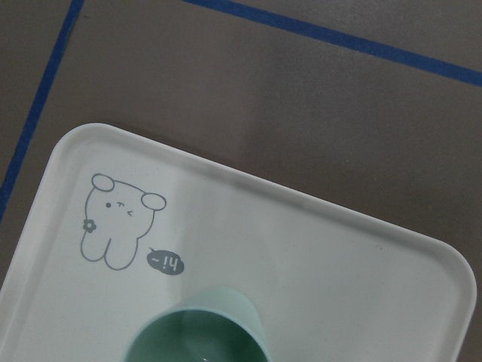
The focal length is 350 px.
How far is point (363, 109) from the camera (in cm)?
25.2
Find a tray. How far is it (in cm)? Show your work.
Position in the image: (339, 250)
Edges: (18, 242), (442, 242)
Size in the image = 442 - 18 = 424 px
Physical size ≈ 30.2 cm
Distance from the camera = focal length * physical size / size in the image = 350 * 30.2 / 424 = 24.9 cm
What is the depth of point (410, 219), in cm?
24.4
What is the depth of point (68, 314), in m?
0.26
